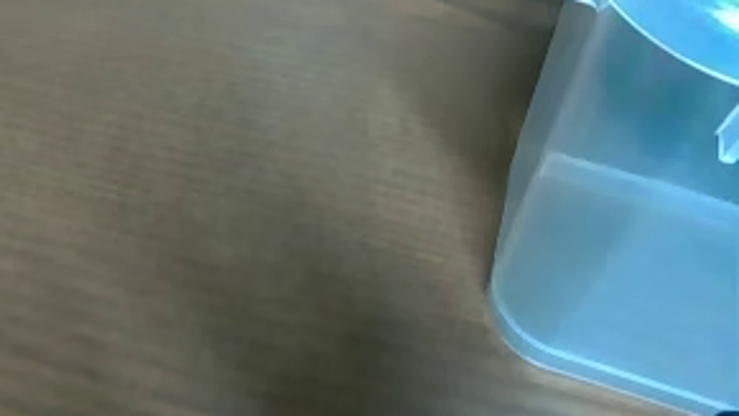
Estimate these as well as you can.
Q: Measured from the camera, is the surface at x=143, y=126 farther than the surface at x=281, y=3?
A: no
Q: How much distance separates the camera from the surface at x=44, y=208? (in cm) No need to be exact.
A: 23 centimeters
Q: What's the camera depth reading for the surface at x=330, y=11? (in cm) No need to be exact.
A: 30 centimeters
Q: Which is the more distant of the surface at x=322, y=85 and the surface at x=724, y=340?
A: the surface at x=322, y=85
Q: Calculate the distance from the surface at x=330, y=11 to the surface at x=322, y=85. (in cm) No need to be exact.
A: 4 centimeters
